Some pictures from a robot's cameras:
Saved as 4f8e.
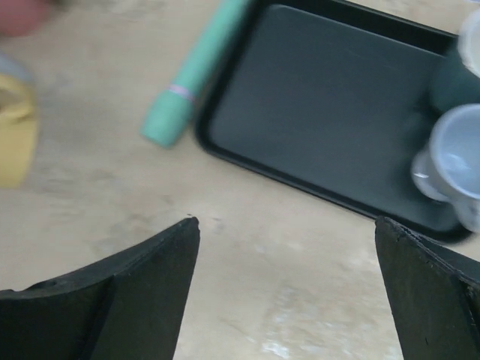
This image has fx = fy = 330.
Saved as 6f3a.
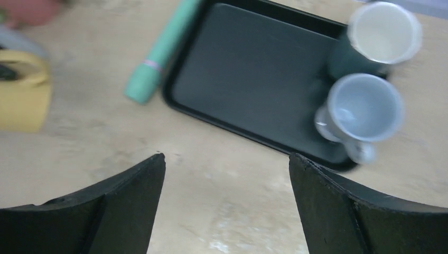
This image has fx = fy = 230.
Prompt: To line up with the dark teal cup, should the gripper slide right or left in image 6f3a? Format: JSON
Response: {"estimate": "right"}

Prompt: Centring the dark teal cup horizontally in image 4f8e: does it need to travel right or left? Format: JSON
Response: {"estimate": "left"}

